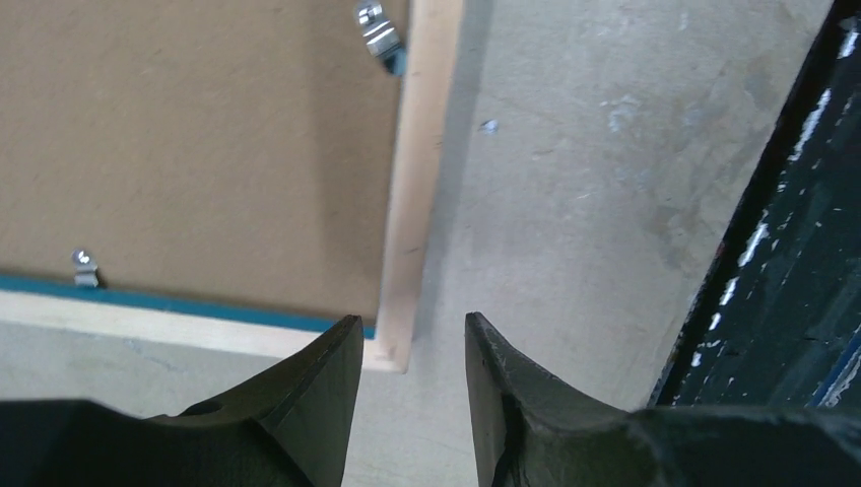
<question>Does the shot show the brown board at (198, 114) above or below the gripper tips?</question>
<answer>above</answer>
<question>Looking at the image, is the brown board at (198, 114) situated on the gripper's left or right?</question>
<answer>left</answer>
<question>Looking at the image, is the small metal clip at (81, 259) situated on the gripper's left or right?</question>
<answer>left</answer>
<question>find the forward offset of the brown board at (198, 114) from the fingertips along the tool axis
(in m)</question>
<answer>~0.045 m</answer>
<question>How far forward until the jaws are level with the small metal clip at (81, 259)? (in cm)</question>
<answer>~2.8 cm</answer>
